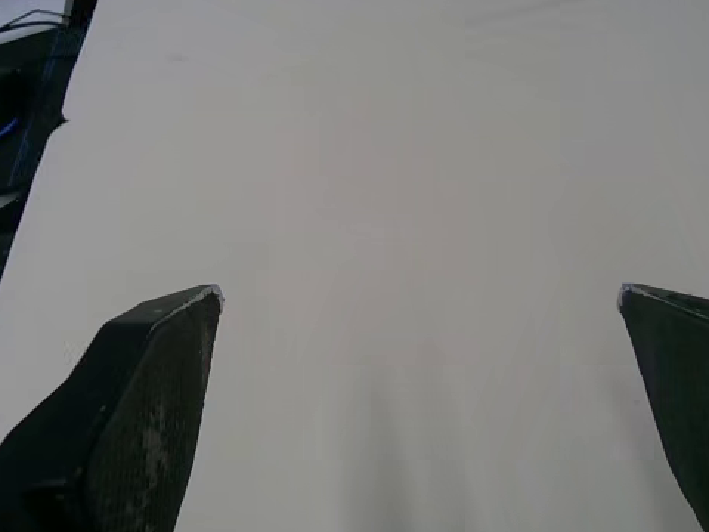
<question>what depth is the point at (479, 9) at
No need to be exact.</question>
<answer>about 0.28 m</answer>
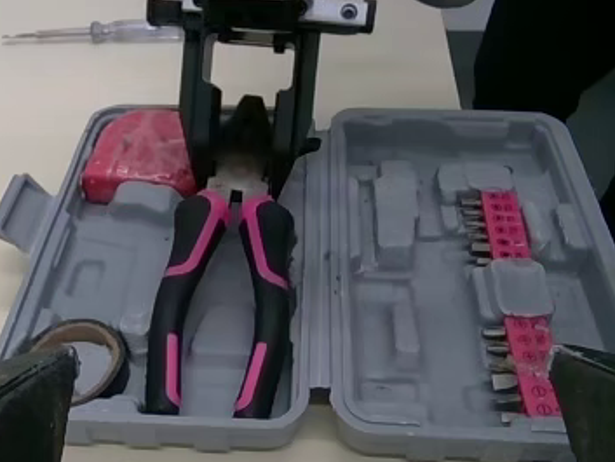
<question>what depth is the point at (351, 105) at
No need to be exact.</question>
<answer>about 0.41 m</answer>
